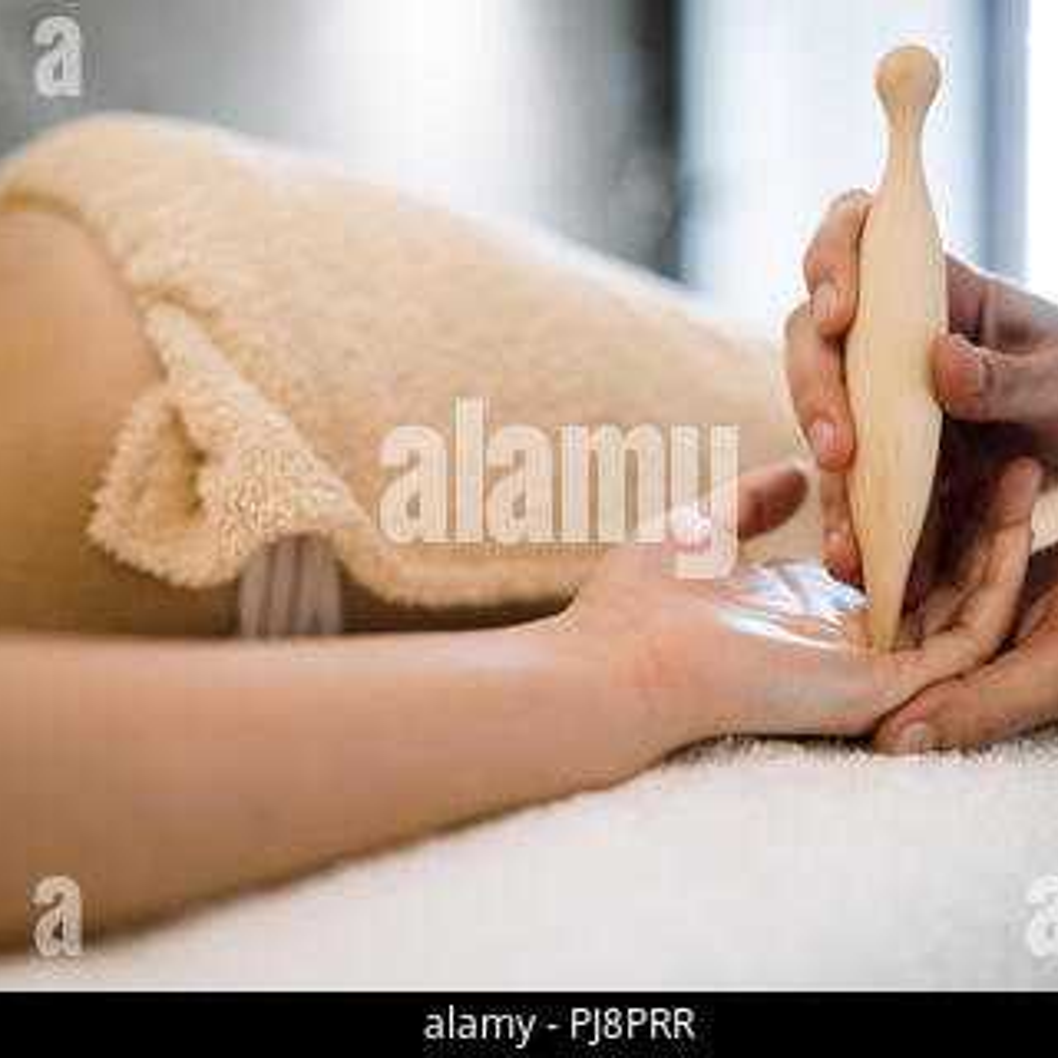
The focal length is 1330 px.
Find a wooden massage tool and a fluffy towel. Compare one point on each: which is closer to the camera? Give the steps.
Wooden massage tool: pixel (897, 352), depth ≈ 44.7 cm
Fluffy towel: pixel (352, 355), depth ≈ 57.9 cm
Depths: 44.7 < 57.9
Closer to the camera: wooden massage tool
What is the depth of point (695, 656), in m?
0.439
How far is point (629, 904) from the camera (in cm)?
34.4
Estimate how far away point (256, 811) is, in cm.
35.1
